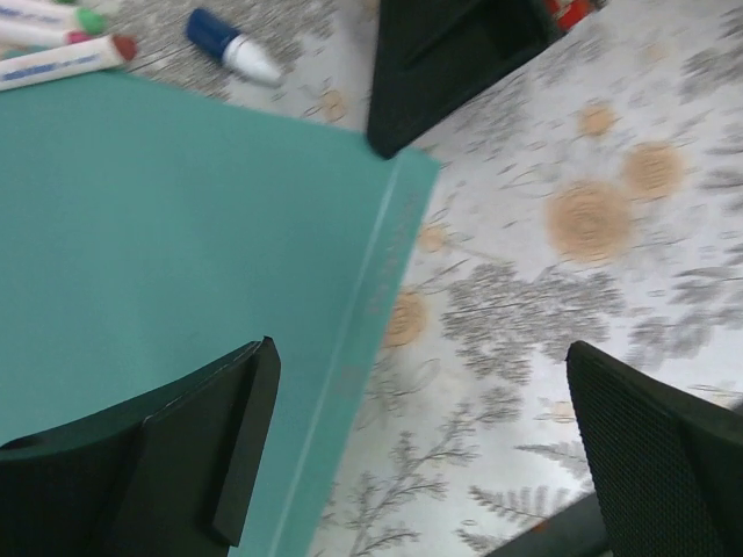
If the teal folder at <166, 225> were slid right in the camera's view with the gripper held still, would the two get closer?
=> yes
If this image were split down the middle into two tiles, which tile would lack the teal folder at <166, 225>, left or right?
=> right
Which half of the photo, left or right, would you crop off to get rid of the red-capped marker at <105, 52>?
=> left
